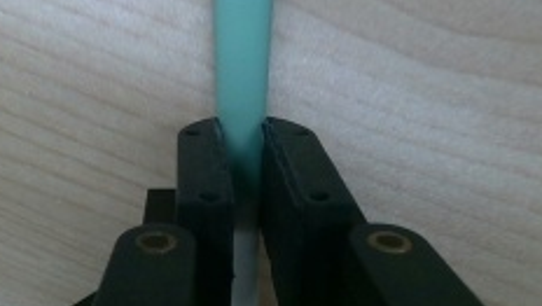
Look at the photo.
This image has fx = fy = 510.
3D dist pixel [227, 24] to the mint-green toothbrush seen at [246, 1] = 0.5 cm
est. distance pixel [59, 5] to pixel [108, 57] = 1.7 cm
the mint-green toothbrush seen at [246, 1] depth value = 8.7 cm
estimated 3D distance, pixel [124, 204] to pixel [381, 286] = 6.9 cm
distant one of pixel [59, 5], pixel [381, 286] = pixel [59, 5]
pixel [307, 8] depth estimate = 11.8 cm
camera range to pixel [124, 204] = 11.5 cm
